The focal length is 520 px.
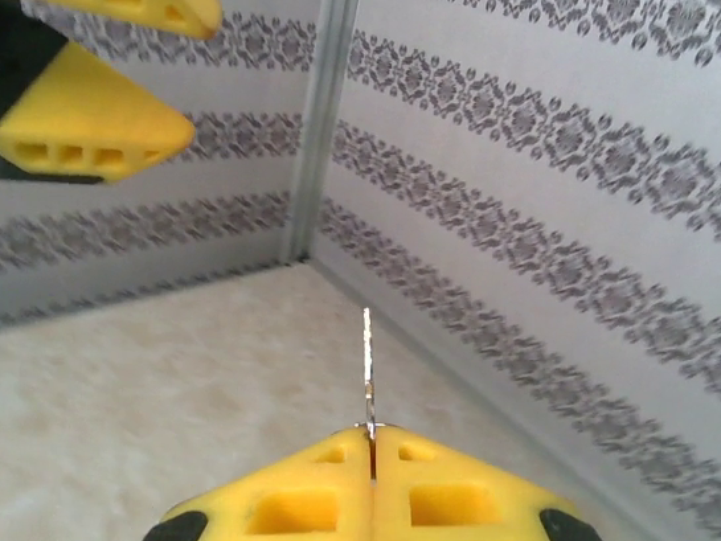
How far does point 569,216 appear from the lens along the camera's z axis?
1.884ft

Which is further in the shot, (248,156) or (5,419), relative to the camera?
(248,156)

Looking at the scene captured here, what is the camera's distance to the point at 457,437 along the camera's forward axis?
613 mm

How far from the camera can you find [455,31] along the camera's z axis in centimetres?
63.6

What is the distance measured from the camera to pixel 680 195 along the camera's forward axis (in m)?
0.49

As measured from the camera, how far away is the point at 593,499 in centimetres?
57.4

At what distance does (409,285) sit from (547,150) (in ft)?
0.94

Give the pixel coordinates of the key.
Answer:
[367, 360]

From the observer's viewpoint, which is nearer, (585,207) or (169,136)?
(169,136)

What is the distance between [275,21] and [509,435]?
62.8 cm

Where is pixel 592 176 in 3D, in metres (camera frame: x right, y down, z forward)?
(0.246, -0.100, 0.547)

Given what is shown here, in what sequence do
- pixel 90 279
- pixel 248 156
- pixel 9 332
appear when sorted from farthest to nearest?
pixel 248 156
pixel 90 279
pixel 9 332

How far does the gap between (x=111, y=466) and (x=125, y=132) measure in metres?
0.41

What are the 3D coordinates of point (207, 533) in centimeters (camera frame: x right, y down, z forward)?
(-1.8, 3.0, 6.0)

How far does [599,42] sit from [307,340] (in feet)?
1.62

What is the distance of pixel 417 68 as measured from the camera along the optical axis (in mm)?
690

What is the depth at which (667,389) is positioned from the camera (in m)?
0.53

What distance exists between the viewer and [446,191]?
696 mm
